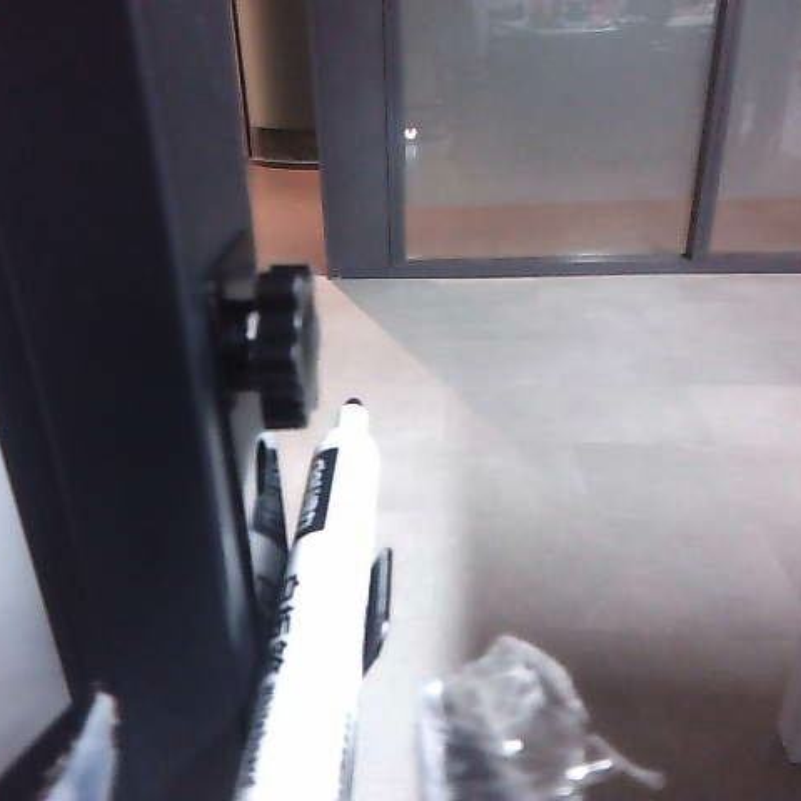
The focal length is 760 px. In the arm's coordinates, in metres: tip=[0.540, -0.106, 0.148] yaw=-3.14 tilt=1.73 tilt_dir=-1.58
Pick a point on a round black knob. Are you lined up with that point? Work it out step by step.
Round black knob: pixel (282, 346)
Where the gripper would land, going straight down: (275, 764)
Error right in the image ~ 0.003 m
Error up in the image ~ 0.019 m
Image right, in the arm's axes = (cos(yaw), sin(yaw)) = (cos(-3.14), sin(-3.14)) = (-1.000, -0.002)
Image up, in the arm's axes = (-sin(yaw), cos(yaw)) = (0.002, -1.000)
Move = error right * image right + error up * image up = 0.003 * (-1.000, -0.002) + 0.019 * (0.002, -1.000) = (-0.003, -0.019) m
New position = tip + move = (0.540, -0.106) + (-0.003, -0.019) = (0.537, -0.125) m
Distance to move = sqrt((-0.003)**2 + (-0.019)**2) = 0.019 m
Lined up (within 0.02 m)? 0.019 < 0.02, so yes
